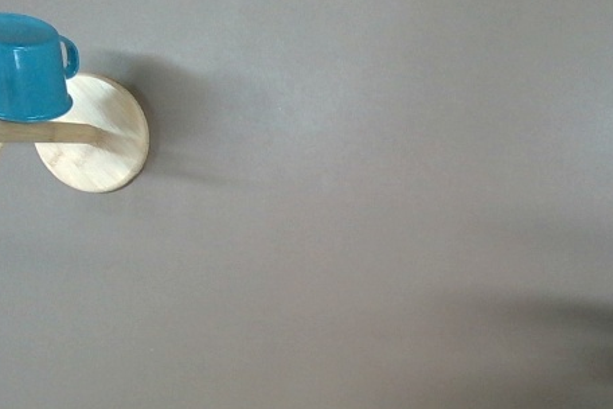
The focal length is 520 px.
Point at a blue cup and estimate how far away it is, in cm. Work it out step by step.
Position in the image: (20, 51)
Opposite edges: (22, 15), (22, 120)
Size in pixels = 120 - 15 = 105 px
Actual size: about 8.9 cm
Distance = focal length * actual size / size in pixels = 520 * 8.9 / 105 = 44.1 cm
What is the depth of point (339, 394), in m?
0.643
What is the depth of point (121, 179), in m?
0.589
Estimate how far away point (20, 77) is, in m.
0.437
